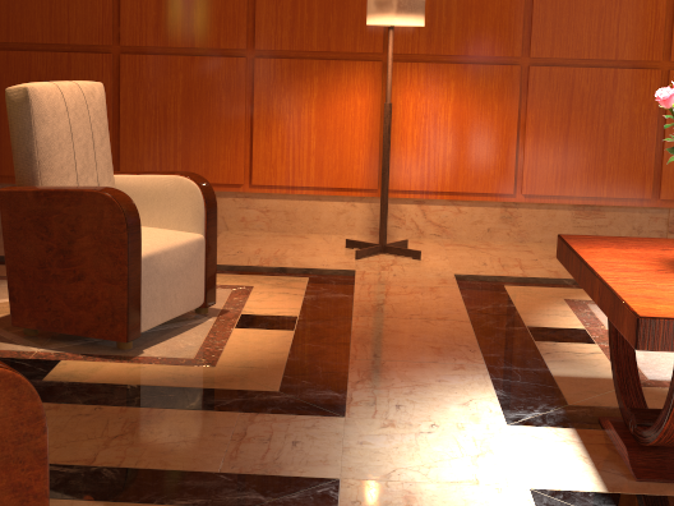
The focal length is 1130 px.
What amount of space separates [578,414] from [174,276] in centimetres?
164

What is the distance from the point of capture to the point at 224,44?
21.6 ft

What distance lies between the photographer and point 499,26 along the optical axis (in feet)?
21.4

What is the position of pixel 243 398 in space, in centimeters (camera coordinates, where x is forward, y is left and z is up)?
(370, 31, -47)

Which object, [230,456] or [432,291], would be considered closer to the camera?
[230,456]

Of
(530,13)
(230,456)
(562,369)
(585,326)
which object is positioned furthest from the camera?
(530,13)

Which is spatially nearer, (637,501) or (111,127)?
(637,501)

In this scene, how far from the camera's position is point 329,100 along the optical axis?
6630 millimetres

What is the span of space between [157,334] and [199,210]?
21.7 inches

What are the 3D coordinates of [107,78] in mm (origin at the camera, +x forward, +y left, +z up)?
(6646, 1362, 1036)

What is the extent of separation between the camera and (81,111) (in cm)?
449

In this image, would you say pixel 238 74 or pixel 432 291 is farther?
pixel 238 74

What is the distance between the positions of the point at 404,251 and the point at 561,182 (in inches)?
45.2

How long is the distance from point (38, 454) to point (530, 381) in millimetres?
2336

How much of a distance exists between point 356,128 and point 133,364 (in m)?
2.99

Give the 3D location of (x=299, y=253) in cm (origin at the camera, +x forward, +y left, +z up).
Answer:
(620, 21, 0)

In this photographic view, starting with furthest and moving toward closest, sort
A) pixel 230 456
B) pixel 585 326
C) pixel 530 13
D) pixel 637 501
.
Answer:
pixel 530 13, pixel 585 326, pixel 230 456, pixel 637 501

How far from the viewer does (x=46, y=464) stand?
2.02 metres

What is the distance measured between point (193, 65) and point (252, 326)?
250 cm

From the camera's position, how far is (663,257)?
349cm

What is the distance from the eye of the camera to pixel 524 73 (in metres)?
6.59

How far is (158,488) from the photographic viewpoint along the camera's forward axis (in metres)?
2.94

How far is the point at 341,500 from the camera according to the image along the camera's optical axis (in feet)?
9.57
